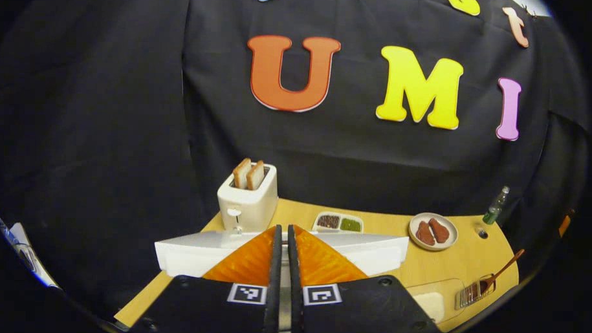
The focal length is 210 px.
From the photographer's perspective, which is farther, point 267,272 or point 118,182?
point 118,182

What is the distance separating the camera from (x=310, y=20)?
0.531 m

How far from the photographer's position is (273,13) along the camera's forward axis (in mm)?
529

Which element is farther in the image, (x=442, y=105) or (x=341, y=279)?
(x=442, y=105)

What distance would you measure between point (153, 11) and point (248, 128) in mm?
632

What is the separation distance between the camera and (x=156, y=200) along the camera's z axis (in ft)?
2.212

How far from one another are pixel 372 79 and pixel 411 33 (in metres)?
0.258

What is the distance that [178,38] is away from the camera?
0.514 metres

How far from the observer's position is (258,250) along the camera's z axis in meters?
0.112

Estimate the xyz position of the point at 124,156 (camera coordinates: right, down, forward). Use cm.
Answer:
(-57.2, -1.7, 51.5)

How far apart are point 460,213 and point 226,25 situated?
1.353 metres

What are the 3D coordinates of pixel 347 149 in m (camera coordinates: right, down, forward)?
(0.182, -0.068, 0.715)

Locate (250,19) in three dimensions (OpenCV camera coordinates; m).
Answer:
(-0.166, -0.591, 0.545)

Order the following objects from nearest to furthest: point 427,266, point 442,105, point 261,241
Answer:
point 261,241, point 427,266, point 442,105

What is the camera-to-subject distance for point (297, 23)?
1.780ft

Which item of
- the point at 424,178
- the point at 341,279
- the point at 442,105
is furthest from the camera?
the point at 424,178

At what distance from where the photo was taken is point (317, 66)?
1.997ft

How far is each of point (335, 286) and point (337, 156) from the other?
677mm

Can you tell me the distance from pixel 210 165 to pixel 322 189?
473 millimetres

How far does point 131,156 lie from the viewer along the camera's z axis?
0.539m

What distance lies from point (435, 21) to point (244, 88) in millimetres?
787

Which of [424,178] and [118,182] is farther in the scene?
[424,178]

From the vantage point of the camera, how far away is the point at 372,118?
2.165 feet
